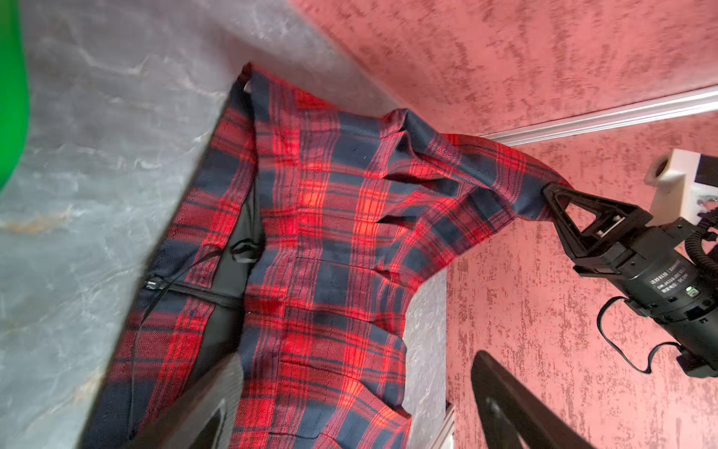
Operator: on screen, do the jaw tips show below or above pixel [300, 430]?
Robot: Above
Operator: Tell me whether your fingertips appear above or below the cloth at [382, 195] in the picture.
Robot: Below
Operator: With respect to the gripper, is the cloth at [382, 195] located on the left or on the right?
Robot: Right
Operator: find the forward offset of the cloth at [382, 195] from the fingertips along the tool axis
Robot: 8.1 inches
